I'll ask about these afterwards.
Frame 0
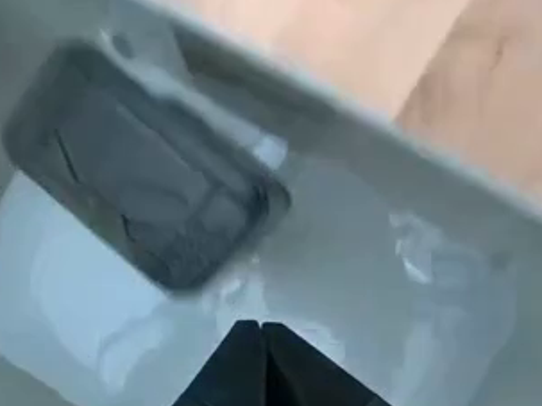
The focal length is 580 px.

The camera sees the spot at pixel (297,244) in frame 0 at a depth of 19.8 centimeters.
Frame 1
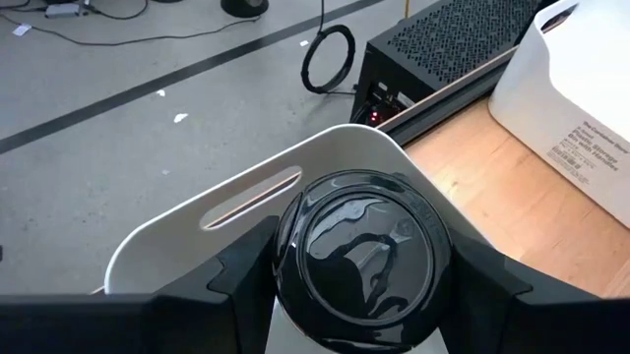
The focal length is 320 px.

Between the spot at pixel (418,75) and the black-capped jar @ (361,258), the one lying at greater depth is the spot at pixel (418,75).
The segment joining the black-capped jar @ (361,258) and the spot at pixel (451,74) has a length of 73.4 centimeters.
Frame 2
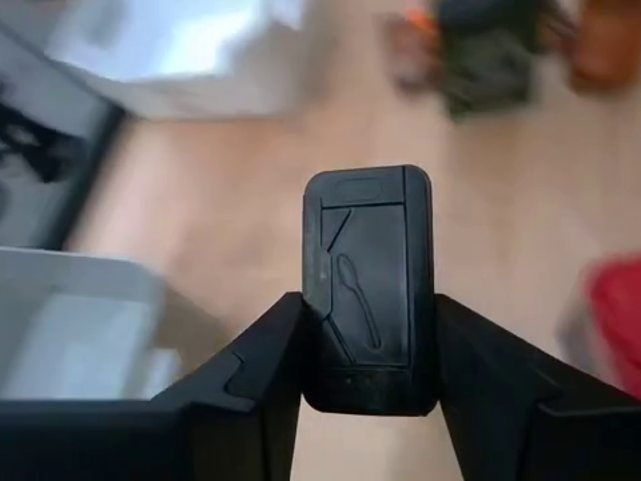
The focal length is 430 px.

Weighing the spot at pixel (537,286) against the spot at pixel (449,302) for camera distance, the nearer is the spot at pixel (449,302).
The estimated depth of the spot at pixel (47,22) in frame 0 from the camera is 17.2 centimeters.
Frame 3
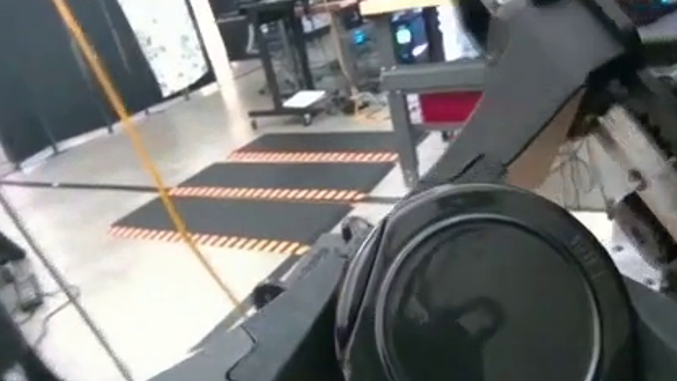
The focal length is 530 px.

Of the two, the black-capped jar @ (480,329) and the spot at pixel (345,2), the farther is the spot at pixel (345,2).
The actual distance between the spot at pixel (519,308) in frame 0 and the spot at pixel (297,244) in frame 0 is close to 7.4 centimeters.
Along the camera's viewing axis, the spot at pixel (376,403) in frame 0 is 7.2 centimeters out.
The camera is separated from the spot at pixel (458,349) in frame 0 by 19.5 centimeters.
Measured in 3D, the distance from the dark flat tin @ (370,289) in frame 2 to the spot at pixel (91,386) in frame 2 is 28.6 centimeters.
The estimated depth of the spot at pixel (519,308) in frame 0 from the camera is 19.3 centimeters.
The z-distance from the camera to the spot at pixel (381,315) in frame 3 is 7.6 centimeters.
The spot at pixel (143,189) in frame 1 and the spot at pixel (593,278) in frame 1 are 121.4 centimeters apart.
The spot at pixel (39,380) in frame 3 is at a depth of 186.2 centimeters.
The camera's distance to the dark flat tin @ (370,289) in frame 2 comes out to 9.6 centimeters.
